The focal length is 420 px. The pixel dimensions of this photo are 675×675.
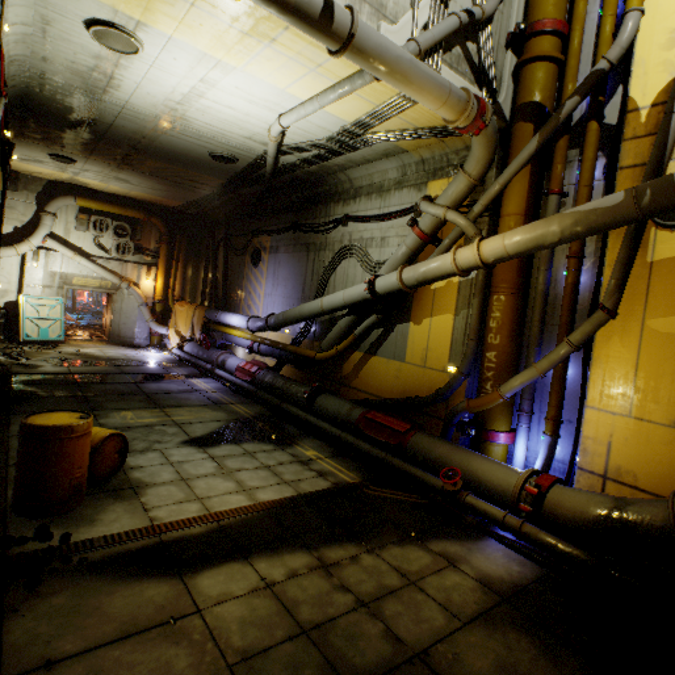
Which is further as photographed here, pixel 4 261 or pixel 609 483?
pixel 4 261

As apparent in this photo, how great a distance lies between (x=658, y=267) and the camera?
6228 millimetres

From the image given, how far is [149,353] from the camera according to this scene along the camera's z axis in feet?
64.0

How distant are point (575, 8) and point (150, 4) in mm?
7419

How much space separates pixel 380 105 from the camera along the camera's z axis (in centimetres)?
784

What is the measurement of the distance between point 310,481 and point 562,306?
552 cm

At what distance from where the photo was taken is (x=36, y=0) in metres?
6.39

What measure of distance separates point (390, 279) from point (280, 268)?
747 centimetres

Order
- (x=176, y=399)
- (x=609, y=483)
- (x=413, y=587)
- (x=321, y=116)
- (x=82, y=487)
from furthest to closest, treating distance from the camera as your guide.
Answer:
(x=176, y=399) > (x=321, y=116) > (x=609, y=483) > (x=82, y=487) > (x=413, y=587)

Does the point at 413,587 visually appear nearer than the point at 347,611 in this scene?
No

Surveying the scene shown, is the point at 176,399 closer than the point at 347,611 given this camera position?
No

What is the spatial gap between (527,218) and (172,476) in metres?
7.91

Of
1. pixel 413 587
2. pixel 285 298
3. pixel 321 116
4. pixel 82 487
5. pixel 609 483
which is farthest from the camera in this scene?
pixel 285 298

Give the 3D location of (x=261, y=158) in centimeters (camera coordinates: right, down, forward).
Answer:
(-210, -504, 1171)

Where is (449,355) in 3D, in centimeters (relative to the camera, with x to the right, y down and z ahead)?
(253, 38, 934)

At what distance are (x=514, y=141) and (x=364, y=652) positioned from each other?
28.0 ft

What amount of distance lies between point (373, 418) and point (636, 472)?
194 inches

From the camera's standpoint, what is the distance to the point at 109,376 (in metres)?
14.1

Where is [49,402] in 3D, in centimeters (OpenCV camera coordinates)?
(-691, 154, 1053)

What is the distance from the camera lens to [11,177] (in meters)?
17.9

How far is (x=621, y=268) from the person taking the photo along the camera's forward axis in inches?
247

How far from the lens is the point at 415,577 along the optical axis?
5.15m

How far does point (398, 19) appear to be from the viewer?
21.4ft
